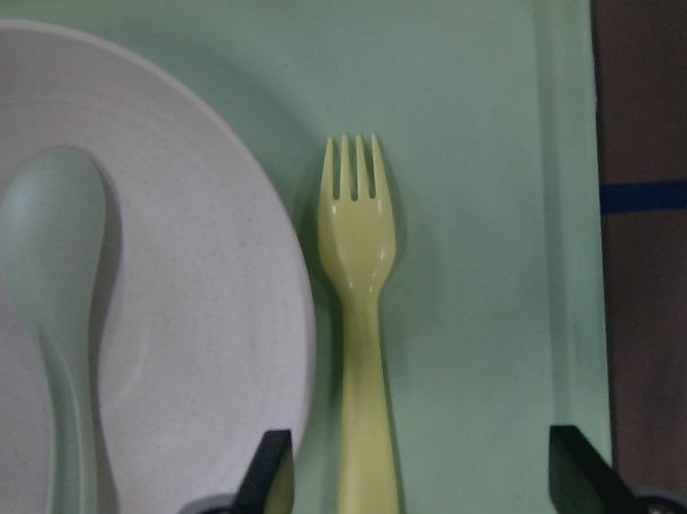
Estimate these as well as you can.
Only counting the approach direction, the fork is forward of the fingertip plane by 0.032 m.
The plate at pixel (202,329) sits 0.087 m from the gripper's fingertips.
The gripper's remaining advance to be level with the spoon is 0.036 m.
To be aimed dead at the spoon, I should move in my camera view up.
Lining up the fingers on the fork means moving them 0.020 m to the left and 0.067 m up.
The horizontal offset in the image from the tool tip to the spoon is 0.126 m to the left.
